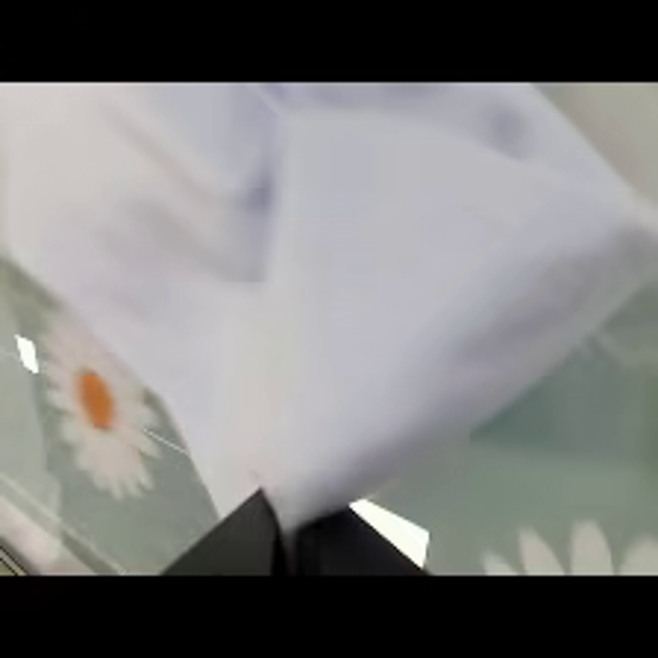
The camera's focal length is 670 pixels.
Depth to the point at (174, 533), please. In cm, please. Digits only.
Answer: 41.1
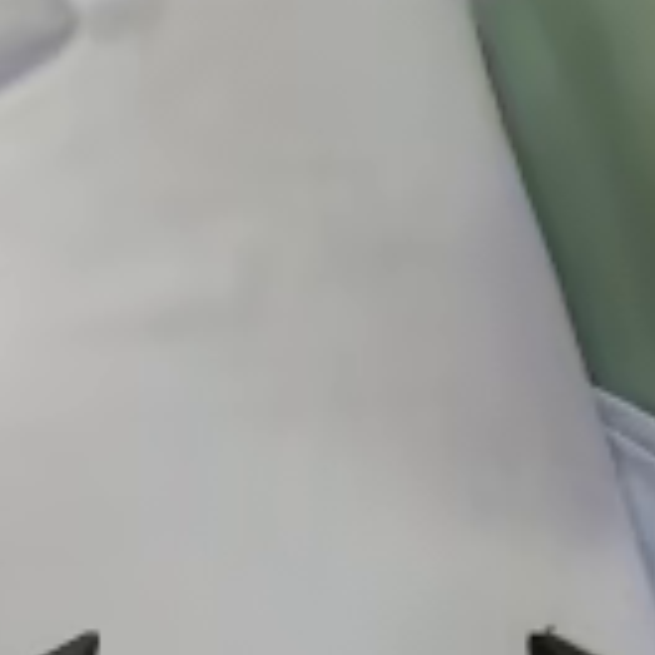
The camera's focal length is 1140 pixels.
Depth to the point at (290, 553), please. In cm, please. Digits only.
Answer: 29.0
